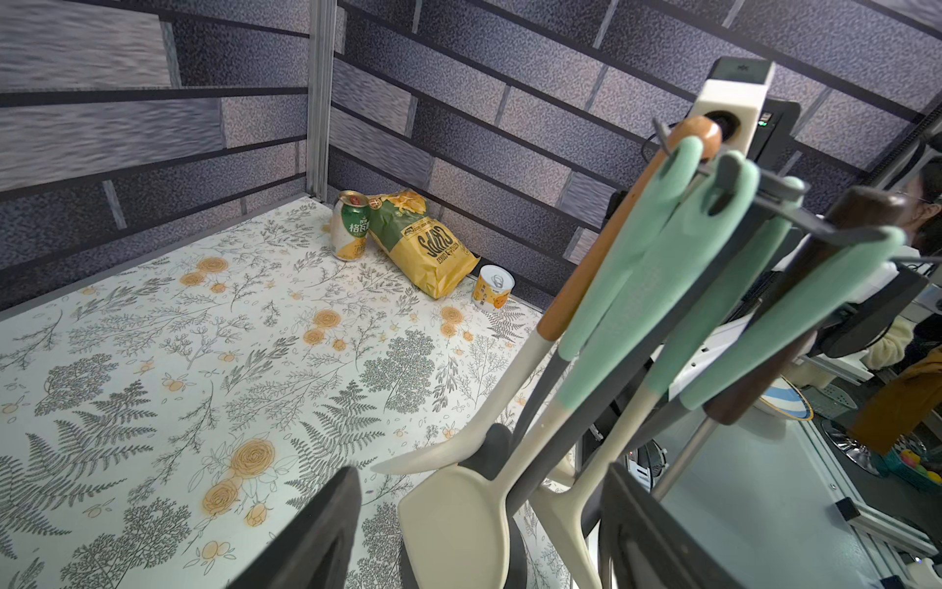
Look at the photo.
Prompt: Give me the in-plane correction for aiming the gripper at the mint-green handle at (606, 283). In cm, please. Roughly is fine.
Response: 6 cm right; 2 cm up

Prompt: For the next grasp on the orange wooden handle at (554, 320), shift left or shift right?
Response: right

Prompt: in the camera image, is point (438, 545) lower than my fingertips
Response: yes

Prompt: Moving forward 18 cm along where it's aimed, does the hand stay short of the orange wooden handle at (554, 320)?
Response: no

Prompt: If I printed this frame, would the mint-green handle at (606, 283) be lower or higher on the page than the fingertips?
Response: higher

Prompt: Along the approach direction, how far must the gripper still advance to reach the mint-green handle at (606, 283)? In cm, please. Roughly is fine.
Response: roughly 7 cm

